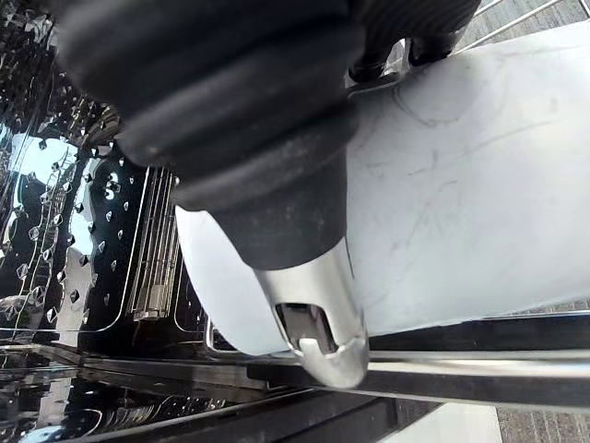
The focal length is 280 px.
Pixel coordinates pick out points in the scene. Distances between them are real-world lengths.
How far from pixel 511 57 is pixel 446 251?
6.3cm

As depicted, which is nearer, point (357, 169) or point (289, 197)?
point (289, 197)

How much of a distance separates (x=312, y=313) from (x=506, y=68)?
9.3 centimetres

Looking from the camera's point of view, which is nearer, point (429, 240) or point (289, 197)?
point (289, 197)

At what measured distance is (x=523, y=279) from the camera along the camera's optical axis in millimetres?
82

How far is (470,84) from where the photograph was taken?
0.276 ft

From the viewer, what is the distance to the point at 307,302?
0.072 metres

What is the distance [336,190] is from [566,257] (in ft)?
0.233

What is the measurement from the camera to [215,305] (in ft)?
0.320

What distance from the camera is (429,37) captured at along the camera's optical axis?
0.092 metres

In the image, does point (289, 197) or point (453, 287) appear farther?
point (453, 287)

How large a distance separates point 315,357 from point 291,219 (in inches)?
1.70

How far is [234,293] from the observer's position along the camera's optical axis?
0.313 feet

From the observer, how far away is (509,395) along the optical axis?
0.302ft

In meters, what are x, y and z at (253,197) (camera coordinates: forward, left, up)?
(0.057, 0.007, 0.007)

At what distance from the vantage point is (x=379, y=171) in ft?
0.284

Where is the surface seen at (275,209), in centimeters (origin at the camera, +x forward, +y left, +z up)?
(6.0, 0.3, 0.5)

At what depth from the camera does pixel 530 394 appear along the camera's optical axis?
0.089 m

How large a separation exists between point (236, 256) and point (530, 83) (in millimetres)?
103

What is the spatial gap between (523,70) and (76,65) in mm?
113

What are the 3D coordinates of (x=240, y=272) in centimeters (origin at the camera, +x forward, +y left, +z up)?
(9.4, 1.7, -1.4)
